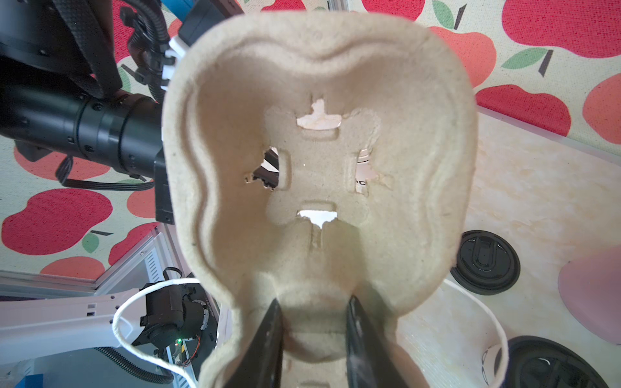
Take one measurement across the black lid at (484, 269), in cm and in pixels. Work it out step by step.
Physical span ~ 8.8 cm
Endpoints: (477, 293), (497, 235)
Apparent span = sqrt((497 - 477)**2 + (293 - 235)**2) = 61 px
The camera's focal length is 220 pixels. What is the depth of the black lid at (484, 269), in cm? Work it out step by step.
Depth = focal length * physical span / apparent span = 220 * 8.8 / 61 = 31.7 cm
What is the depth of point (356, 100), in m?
0.094
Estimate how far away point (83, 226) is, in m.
0.529
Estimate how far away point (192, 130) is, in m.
0.078
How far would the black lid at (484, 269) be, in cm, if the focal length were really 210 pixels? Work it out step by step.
Depth = focal length * physical span / apparent span = 210 * 8.8 / 61 = 30.3 cm
